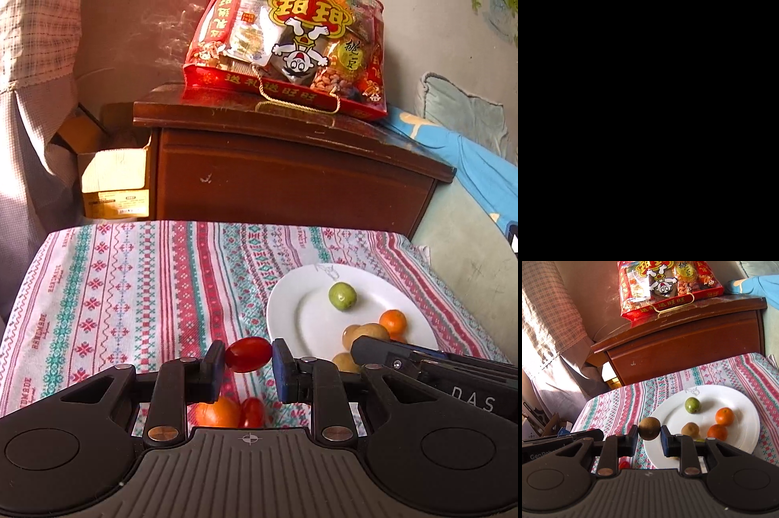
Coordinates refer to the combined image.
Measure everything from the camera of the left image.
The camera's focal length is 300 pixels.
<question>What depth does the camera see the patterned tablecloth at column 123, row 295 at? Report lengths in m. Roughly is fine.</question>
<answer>0.28 m</answer>
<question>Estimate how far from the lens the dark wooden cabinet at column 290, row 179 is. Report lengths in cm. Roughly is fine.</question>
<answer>39 cm</answer>
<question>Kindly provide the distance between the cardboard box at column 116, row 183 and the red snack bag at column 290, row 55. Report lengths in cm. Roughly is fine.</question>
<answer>38 cm</answer>
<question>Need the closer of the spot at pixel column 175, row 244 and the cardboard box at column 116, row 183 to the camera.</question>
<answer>the spot at pixel column 175, row 244</answer>
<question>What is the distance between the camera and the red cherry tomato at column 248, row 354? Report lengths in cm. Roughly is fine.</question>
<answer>14 cm</answer>
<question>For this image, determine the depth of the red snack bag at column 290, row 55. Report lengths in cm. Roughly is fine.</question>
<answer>44 cm</answer>
